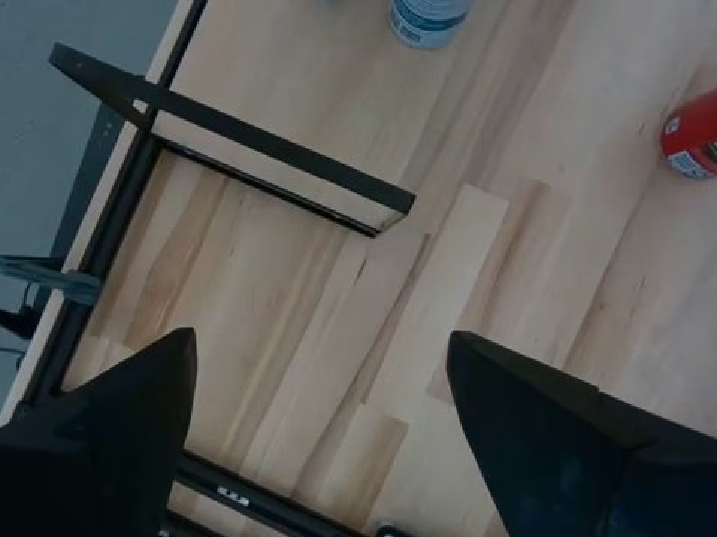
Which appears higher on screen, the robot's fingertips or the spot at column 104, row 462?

the robot's fingertips

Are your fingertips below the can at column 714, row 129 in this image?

yes

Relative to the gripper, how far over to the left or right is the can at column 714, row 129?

28.5 cm to the right

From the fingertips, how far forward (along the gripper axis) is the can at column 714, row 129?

~25.3 cm

